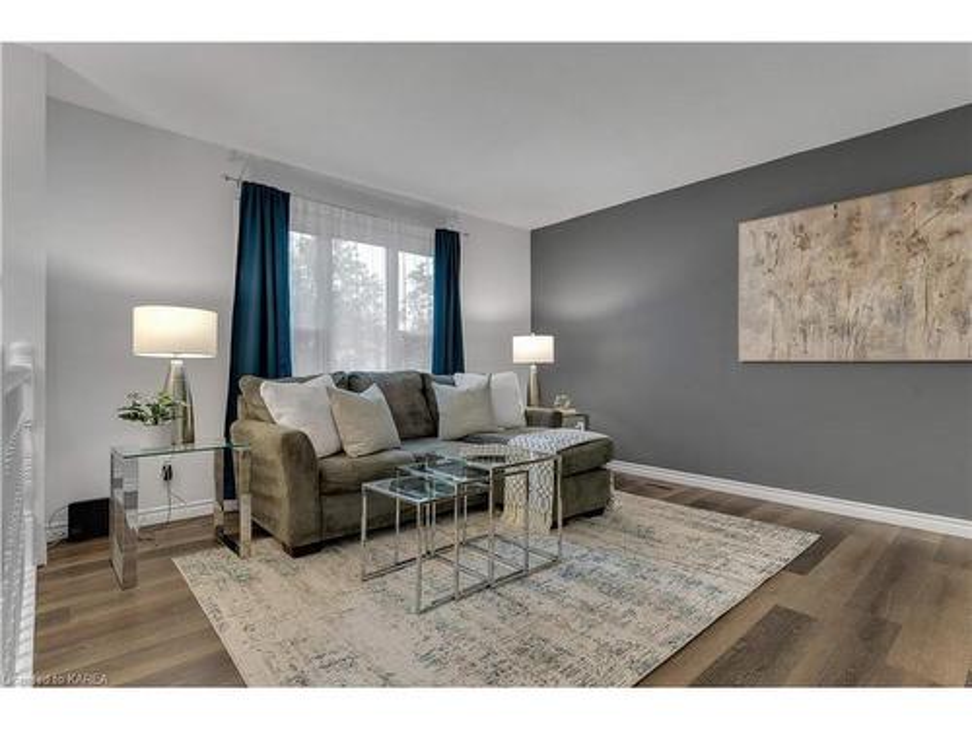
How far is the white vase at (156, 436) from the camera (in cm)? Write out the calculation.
Edge pixels: (139, 435), (173, 435)
Physical size: about 20.6 cm
Size in pixels = 173 - 139 = 34 px
Focal length: about 500 px
Distance from the camera = focal length * physical size / size in pixels = 500 * 20.6 / 34 = 302.9 cm
